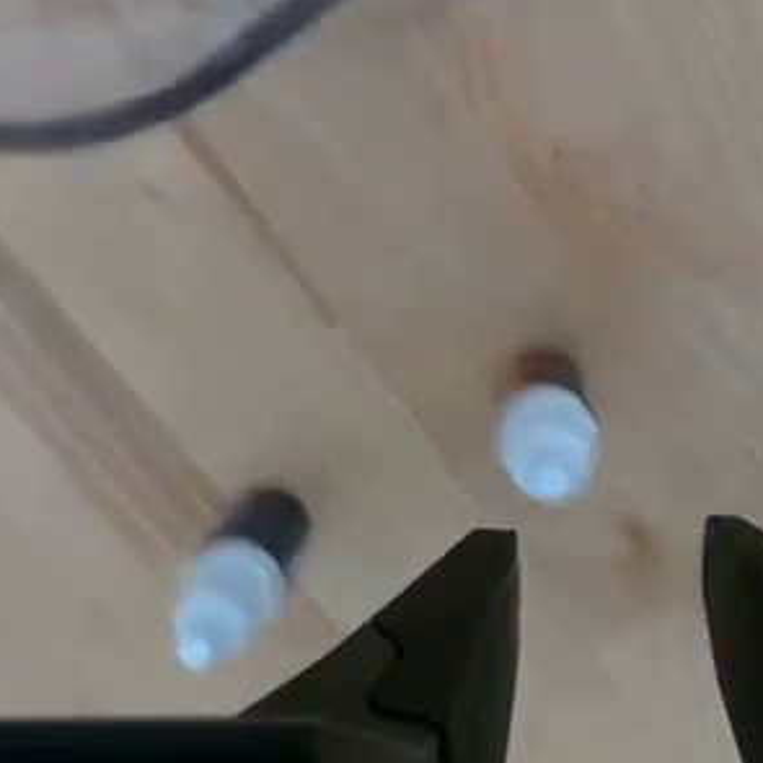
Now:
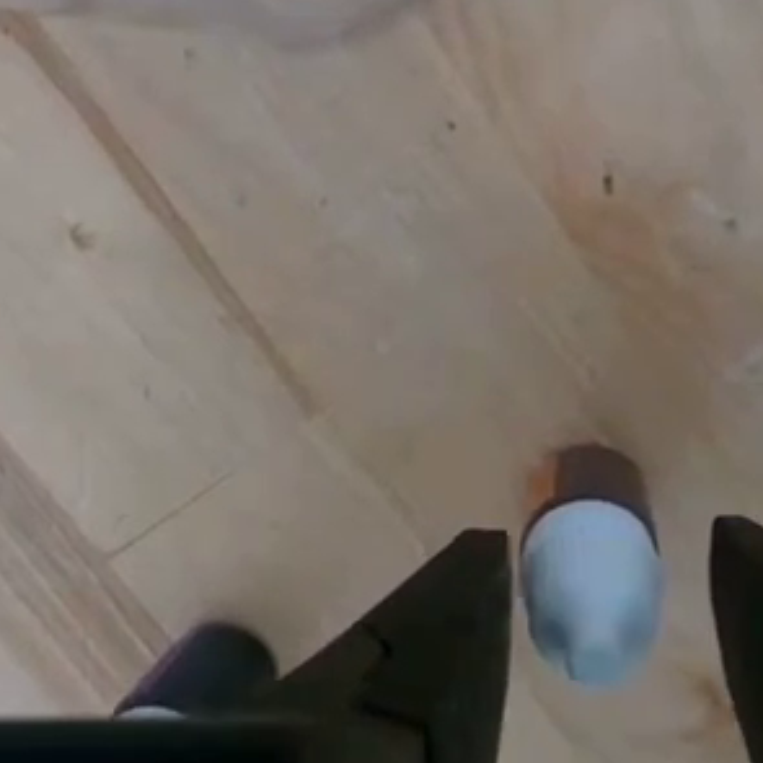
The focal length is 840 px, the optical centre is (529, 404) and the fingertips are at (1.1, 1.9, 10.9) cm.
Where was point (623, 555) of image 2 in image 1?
[568, 419]
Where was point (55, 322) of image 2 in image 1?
[133, 254]
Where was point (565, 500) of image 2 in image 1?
[524, 383]
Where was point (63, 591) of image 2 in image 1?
[138, 459]
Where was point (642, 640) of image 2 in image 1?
[582, 487]
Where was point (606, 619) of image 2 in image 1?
[555, 471]
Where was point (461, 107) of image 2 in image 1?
[451, 100]
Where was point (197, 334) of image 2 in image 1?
[245, 263]
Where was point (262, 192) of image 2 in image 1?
[297, 158]
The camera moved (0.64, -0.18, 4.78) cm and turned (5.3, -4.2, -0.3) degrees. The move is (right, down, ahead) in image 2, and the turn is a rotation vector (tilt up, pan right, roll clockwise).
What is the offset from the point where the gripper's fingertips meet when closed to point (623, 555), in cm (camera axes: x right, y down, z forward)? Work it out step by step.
Match in image 1: (568, 419)
Lens distortion: small
Without the rotation = (568, 419) rotated by (-5.3, 4.2, 0.3) degrees = (630, 498)
Shift in y = 498 - 555 = -57 px
Pixels from centre = 498 - 404 = 94 px
Depth = (focal length * move down - pixels from centre * move ahead) / shift = (840 * (-0.18) - 94 * 4.78) / (-57) = (-151.2 - 449.32) / (-57) = -600.52 / (-57) = 10.5 cm
Right of the camera = (x - centre x) * depth / focal length = (623 - 529) * 10.5 / 840 = 1.2 cm
Down from the camera = (y - centre y) * depth / focal length = (555 - 404) * 10.5 / 840 = 1.9 cm
Offset = (right, down, depth) - fingertips = (1.2, 1.9, 10.5) - (1.1, 1.9, 10.9) = (0.1, 0.0, -0.4) cm
Between the fingers? yes
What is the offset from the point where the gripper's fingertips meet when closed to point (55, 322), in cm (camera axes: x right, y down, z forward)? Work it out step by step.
Match in image 1: (133, 254)
Lens distortion: small
Without the rotation = (133, 254) rotated by (-5.3, 4.2, 0.3) degrees = (211, 335)
Shift in x = 211 - 55 = 156 px
Pixels from centre = 211 - 529 = -318 px
Depth = (focal length * move right - pixels from centre * move ahead) / shift = (840 * 0.64 - (-318) * 4.78) / 156 = (537.6 - (-1520.04)) / 156 = 2057.64 / 156 = 13.2 cm
Right of the camera = (x - centre x) * depth / focal length = (55 - 529) * 13.2 / 840 = -7.4 cm
Down from the camera = (y - centre y) * depth / focal length = (322 - 404) * 13.2 / 840 = -1.3 cm
Offset = (right, down, depth) - fingertips = (-7.4, -1.3, 13.2) - (1.1, 1.9, 10.9) = (-8.5, -3.2, 2.3) cm
Between the fingers? no
